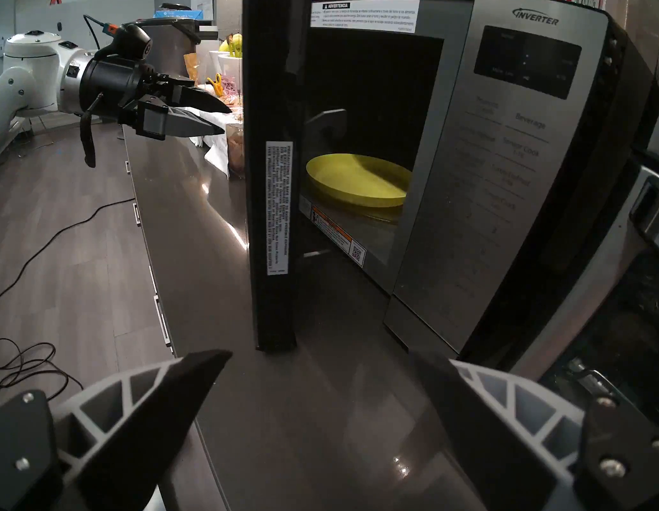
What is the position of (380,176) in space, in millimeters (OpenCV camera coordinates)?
(88, -139, 542)

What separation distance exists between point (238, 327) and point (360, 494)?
19.4cm

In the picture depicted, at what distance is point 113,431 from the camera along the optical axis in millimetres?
59

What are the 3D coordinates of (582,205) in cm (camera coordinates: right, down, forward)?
(14.6, -3.0, 16.4)

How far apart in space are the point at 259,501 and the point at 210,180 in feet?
1.862

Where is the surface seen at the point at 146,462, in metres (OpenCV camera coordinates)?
(-0.047, 0.053, 0.068)

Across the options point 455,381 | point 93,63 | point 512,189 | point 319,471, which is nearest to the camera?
point 455,381

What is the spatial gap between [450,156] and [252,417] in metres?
0.253

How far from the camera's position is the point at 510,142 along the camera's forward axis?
17.9 centimetres

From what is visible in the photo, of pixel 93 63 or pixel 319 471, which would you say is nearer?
pixel 319 471

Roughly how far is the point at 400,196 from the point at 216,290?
278 mm

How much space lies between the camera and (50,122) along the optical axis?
11.840 feet

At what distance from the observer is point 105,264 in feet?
5.363

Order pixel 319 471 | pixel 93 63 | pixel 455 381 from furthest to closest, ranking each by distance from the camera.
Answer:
pixel 93 63 → pixel 319 471 → pixel 455 381

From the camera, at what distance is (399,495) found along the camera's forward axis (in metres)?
0.203

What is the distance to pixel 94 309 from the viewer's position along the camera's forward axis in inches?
53.55

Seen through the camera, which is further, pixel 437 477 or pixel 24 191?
pixel 24 191

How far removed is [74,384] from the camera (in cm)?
103.9

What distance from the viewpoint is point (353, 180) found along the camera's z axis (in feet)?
1.727

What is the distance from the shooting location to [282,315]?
10.72 inches

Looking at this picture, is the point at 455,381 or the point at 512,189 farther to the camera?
the point at 512,189

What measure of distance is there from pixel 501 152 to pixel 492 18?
0.264 feet

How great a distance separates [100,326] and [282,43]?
1.585 metres
